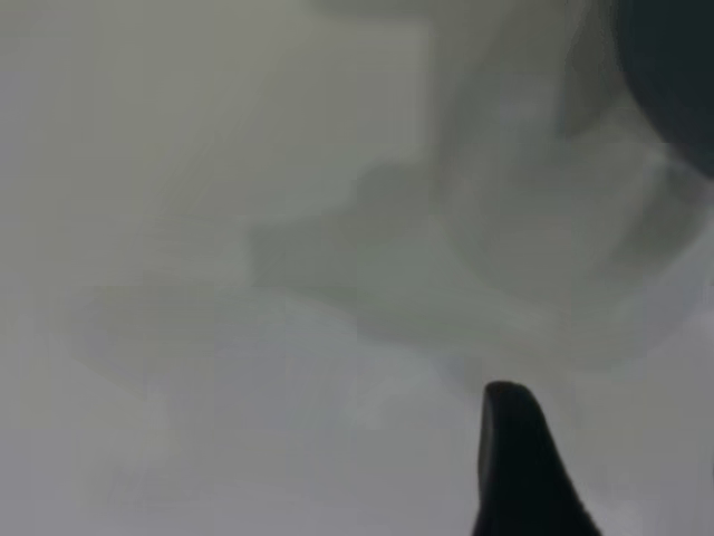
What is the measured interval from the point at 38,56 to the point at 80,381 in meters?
0.118

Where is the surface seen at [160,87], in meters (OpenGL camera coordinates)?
(-0.064, 0.059, -0.216)

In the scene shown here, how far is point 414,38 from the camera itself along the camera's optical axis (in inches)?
7.89

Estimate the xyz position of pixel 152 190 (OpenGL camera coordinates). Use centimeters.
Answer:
(-7.1, 2.9, -22.9)

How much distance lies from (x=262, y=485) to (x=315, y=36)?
6.61 inches

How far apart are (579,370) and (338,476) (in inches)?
3.88

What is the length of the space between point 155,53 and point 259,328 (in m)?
0.097

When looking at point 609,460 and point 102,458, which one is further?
point 102,458

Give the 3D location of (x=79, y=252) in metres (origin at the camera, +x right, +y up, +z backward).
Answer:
(-0.100, 0.008, -0.241)

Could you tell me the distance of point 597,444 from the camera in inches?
9.54

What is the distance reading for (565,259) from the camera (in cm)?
21.9

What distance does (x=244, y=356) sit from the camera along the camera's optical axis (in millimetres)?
248

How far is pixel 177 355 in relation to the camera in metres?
0.251

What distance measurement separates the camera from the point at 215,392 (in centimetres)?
25.5

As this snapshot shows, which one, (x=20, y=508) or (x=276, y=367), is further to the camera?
(x=20, y=508)

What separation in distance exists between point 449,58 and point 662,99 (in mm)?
62

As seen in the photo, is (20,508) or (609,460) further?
(20,508)

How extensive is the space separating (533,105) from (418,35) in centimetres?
4.0

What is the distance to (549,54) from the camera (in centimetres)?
19.7

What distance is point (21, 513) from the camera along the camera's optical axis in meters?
0.291

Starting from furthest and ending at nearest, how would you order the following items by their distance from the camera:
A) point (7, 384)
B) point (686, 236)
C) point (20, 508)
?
1. point (20, 508)
2. point (7, 384)
3. point (686, 236)

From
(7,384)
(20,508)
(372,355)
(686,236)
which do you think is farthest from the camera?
(20,508)

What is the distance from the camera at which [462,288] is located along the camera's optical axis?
0.227m
